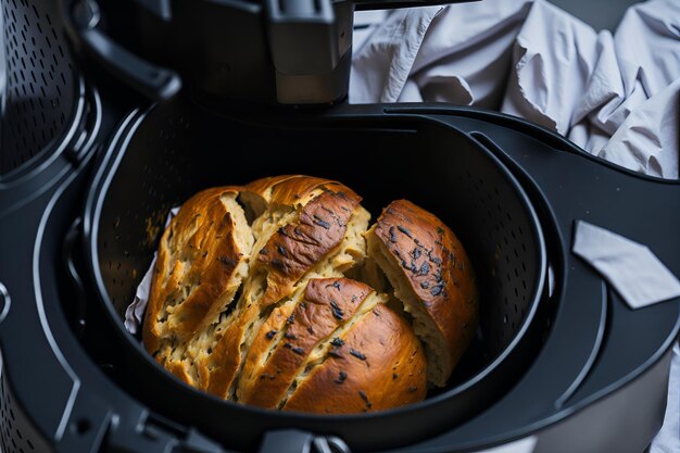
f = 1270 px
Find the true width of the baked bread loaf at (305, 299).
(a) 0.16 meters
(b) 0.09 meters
a
